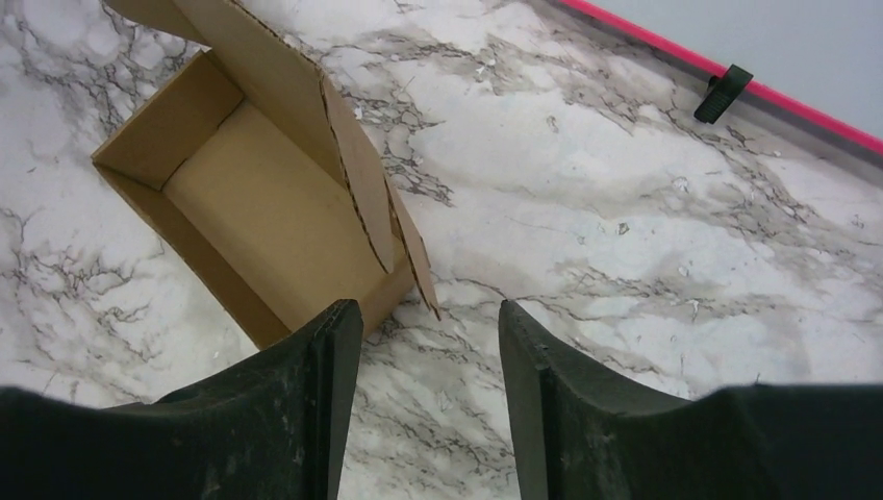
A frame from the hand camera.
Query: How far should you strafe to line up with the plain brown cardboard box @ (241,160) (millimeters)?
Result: My estimate is 131 millimeters to the left.
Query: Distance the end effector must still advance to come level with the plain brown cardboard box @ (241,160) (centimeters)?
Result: Approximately 16.0 centimeters.
